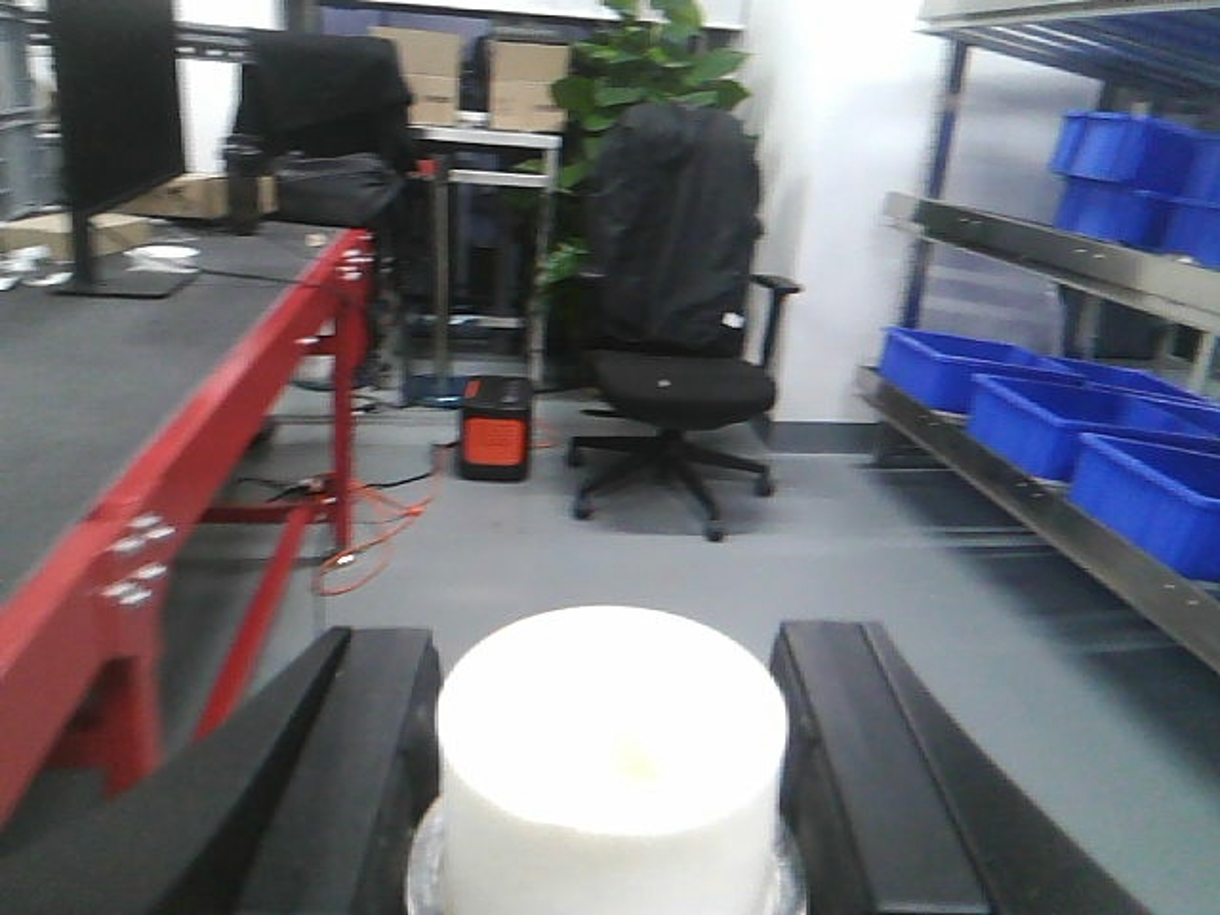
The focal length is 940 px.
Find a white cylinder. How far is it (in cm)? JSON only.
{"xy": [610, 753], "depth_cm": 9.7}
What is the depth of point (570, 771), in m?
0.094
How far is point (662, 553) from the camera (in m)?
2.708
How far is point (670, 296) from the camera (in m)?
2.747
